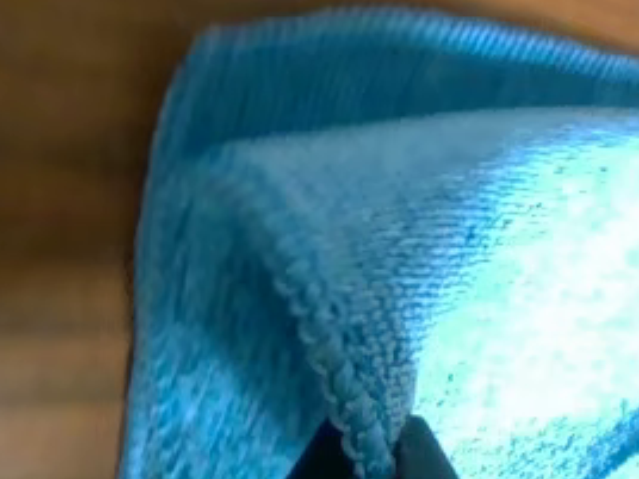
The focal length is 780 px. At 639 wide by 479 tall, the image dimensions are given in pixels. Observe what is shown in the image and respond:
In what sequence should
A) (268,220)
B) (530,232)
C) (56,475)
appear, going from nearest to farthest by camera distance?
(268,220)
(56,475)
(530,232)

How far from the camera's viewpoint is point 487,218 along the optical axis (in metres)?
0.13

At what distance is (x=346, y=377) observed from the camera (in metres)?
0.08

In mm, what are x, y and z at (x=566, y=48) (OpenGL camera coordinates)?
(51, 39, -153)

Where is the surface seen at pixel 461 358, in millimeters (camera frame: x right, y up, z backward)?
(27, -23, -149)

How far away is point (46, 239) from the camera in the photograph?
10.5 centimetres

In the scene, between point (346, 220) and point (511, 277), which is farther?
point (511, 277)

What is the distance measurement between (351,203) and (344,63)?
0.03 m

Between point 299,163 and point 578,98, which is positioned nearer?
point 299,163

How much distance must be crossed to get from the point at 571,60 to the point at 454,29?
0.120 ft

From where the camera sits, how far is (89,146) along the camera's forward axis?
4.10 inches

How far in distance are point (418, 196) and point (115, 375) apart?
0.05 m

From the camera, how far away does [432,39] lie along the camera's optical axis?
12.9cm

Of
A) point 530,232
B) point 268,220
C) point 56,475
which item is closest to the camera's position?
point 268,220

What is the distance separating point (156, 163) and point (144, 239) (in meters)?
0.01

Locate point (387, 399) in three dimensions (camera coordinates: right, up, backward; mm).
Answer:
(7, -17, -85)

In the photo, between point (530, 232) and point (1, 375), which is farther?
point (530, 232)

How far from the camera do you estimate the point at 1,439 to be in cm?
11.0

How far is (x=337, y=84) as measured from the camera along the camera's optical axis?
120 mm

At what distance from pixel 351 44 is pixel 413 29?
13 mm

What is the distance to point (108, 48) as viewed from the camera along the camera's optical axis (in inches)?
3.98

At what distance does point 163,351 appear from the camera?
112mm

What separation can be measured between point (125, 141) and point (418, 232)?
42 millimetres
